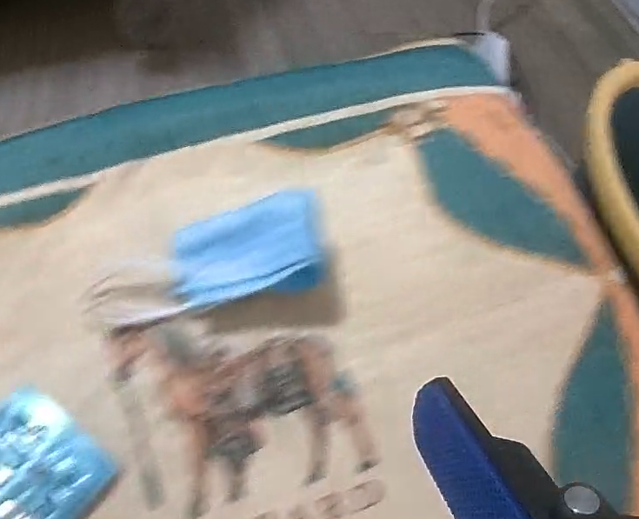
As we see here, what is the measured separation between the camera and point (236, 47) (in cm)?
70.9

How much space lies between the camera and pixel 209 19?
0.738m

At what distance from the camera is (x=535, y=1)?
870 mm

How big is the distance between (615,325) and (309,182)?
209 millimetres

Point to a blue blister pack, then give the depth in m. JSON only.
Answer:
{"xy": [30, 481], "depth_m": 0.213}

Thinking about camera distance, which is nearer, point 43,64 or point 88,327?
point 88,327

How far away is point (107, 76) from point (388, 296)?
0.560 m

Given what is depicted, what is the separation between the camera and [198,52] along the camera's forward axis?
699mm

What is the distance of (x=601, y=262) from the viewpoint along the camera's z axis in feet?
1.013

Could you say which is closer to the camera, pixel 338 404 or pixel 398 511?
pixel 398 511

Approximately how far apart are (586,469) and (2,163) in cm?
39.3

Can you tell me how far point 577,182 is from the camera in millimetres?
346

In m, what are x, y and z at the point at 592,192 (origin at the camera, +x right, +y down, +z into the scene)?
(0.191, -0.043, 0.333)

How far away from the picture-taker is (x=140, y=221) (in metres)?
0.295

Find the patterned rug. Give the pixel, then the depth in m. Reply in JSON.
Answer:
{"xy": [463, 295], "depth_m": 0.295}

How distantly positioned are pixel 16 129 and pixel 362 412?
0.590 metres

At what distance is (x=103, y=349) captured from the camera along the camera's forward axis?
0.854 feet

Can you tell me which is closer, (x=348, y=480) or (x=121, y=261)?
(x=348, y=480)

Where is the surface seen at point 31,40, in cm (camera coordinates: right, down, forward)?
(-43.1, -34.3, 68.8)

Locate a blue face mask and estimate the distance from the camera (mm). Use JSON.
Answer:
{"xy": [250, 247], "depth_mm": 267}
